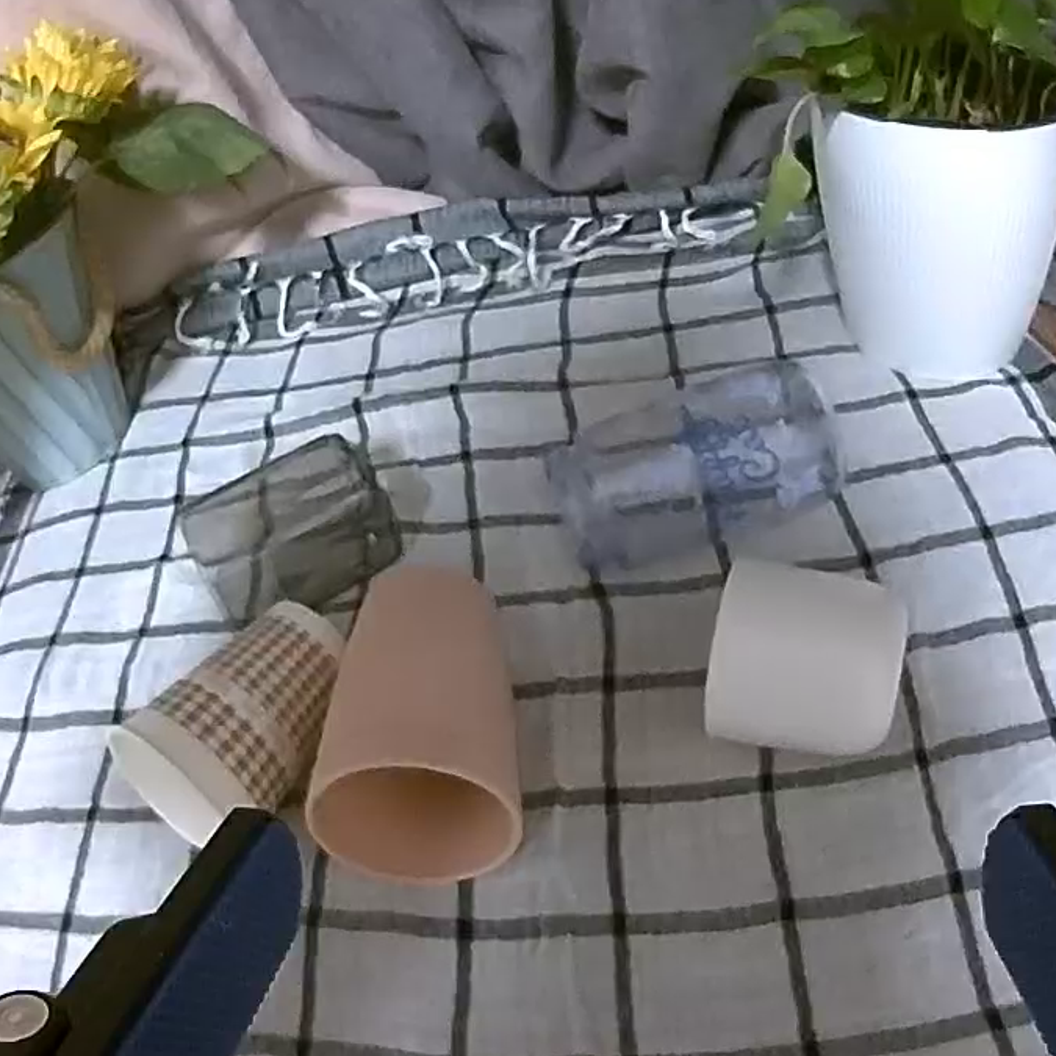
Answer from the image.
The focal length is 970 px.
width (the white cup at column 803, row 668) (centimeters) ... 6.5
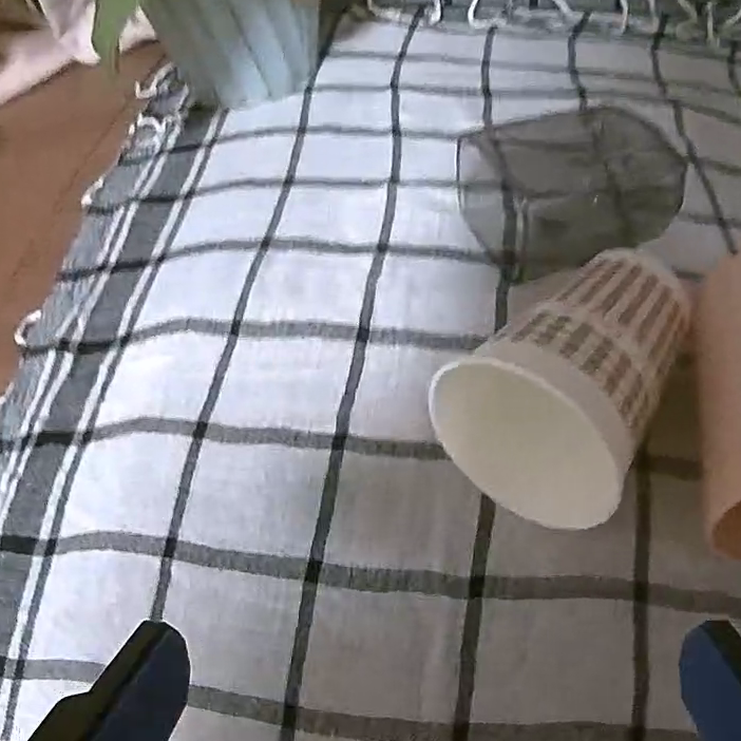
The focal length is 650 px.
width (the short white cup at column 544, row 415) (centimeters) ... 5.7
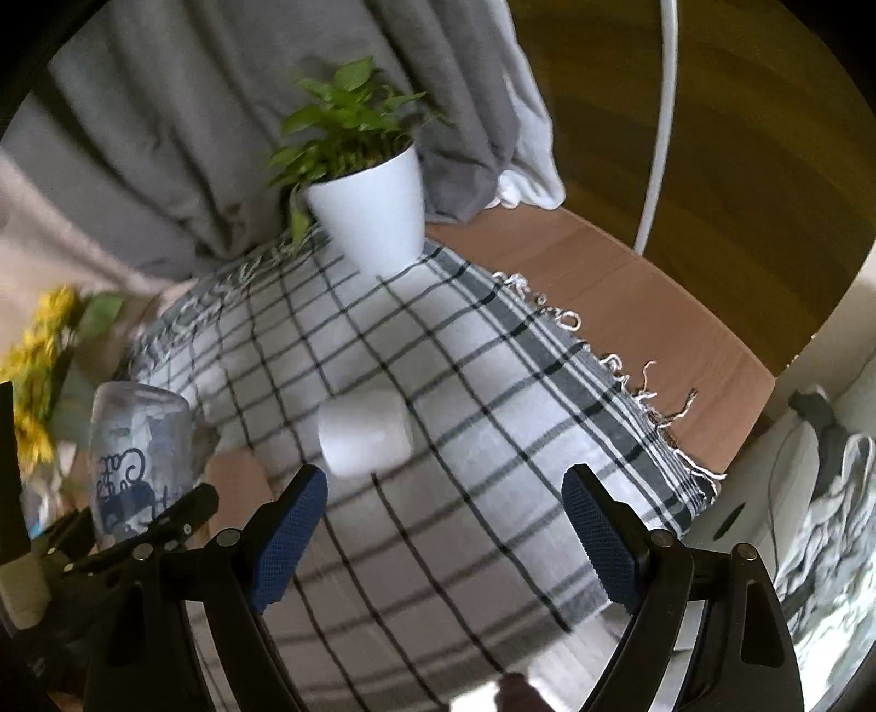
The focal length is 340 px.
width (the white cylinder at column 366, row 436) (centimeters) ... 7.0
